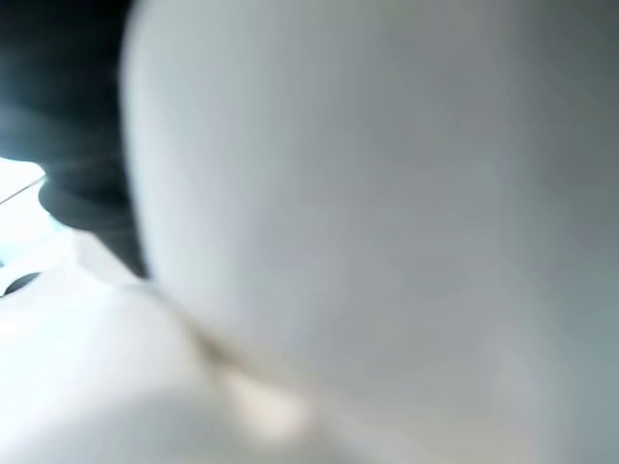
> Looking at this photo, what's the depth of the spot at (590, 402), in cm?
11.2 cm.
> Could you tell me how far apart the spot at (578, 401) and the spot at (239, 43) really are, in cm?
21.4 cm.
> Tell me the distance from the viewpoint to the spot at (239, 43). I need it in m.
0.122 m.
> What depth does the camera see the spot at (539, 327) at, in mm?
128 mm.
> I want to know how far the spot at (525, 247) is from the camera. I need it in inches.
5.0 in.
